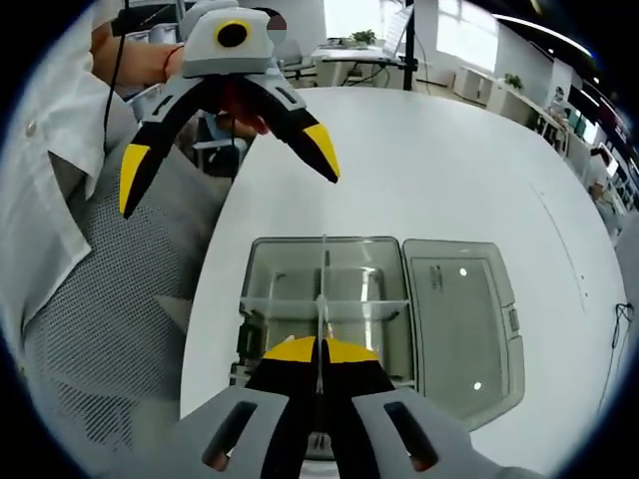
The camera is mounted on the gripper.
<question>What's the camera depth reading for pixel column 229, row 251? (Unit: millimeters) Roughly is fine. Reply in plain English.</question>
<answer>Pixel column 229, row 251 appears at a camera distance of 219 mm.</answer>
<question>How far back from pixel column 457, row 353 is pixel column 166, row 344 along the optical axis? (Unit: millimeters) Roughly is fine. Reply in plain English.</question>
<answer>The extra depth of pixel column 166, row 344 over pixel column 457, row 353 is 39 mm.</answer>
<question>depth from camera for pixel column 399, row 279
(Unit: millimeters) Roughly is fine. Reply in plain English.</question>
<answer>Pixel column 399, row 279 sits 152 mm from the camera.</answer>
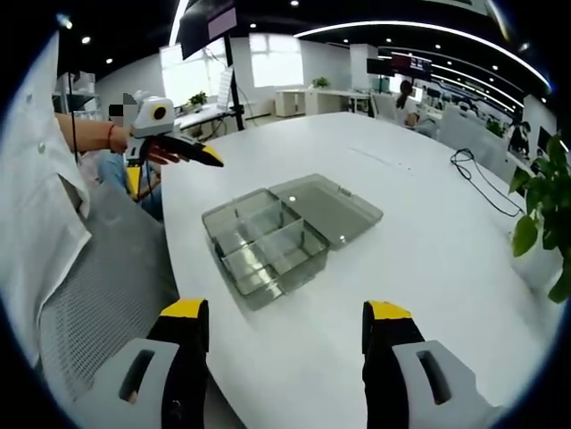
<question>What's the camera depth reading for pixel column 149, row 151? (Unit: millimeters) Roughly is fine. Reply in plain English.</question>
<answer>Pixel column 149, row 151 appears at a camera distance of 242 mm.</answer>
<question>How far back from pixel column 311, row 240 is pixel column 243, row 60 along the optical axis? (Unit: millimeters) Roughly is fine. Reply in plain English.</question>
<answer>The extra depth of pixel column 243, row 60 over pixel column 311, row 240 is 3330 mm.</answer>
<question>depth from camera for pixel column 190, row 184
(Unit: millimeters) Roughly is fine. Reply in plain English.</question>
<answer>Pixel column 190, row 184 sits 459 mm from the camera.</answer>
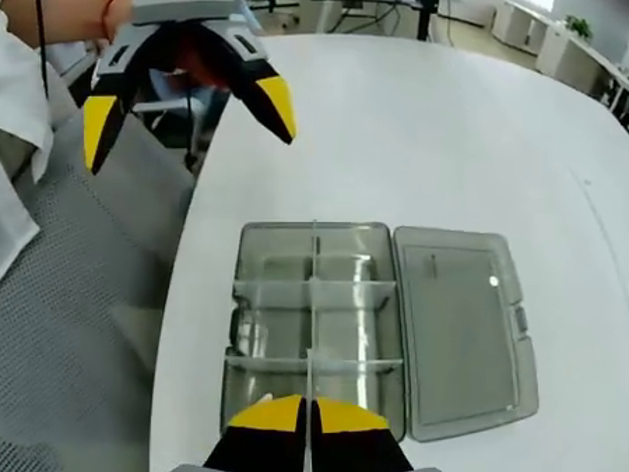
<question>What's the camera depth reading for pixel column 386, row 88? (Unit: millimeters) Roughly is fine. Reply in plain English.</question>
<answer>Pixel column 386, row 88 appears at a camera distance of 443 mm.</answer>
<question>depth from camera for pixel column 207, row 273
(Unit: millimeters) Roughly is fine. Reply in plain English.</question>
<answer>Pixel column 207, row 273 sits 261 mm from the camera.</answer>
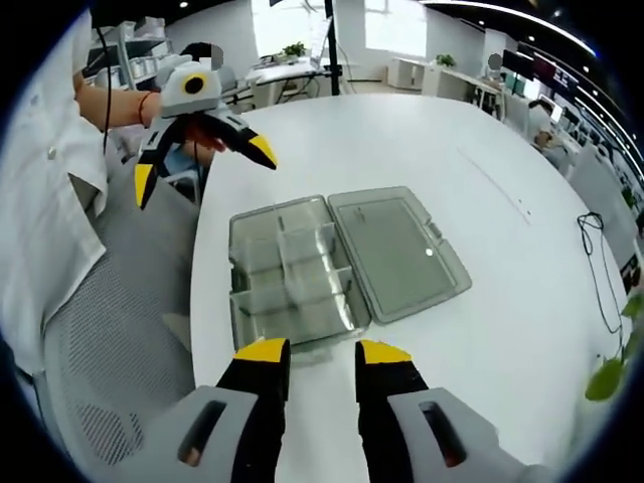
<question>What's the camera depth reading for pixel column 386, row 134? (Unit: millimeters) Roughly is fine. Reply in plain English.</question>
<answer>Pixel column 386, row 134 appears at a camera distance of 441 mm.</answer>
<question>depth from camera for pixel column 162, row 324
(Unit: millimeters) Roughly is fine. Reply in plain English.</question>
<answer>Pixel column 162, row 324 sits 191 mm from the camera.</answer>
